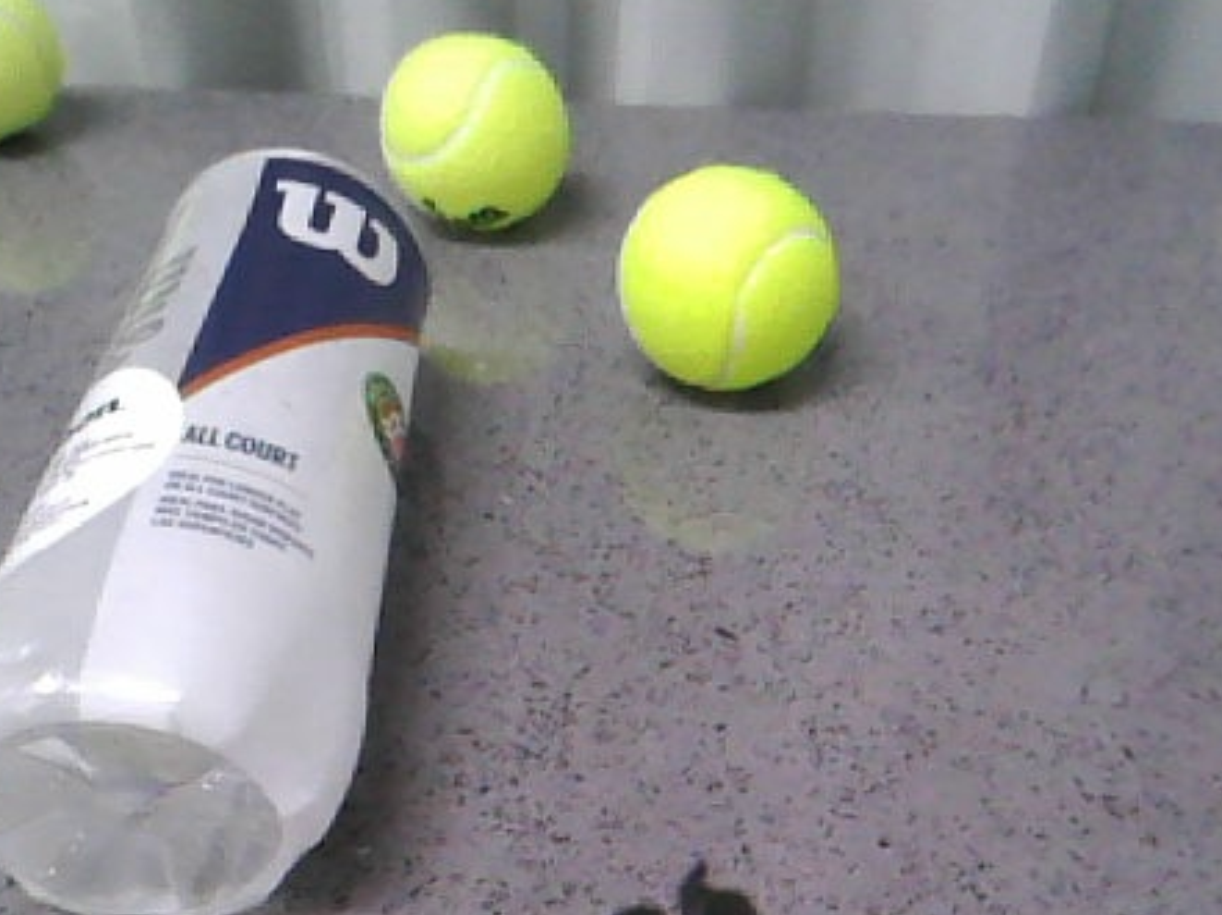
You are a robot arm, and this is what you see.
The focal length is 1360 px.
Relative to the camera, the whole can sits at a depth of 239 mm.
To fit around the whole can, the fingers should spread 73 mm.
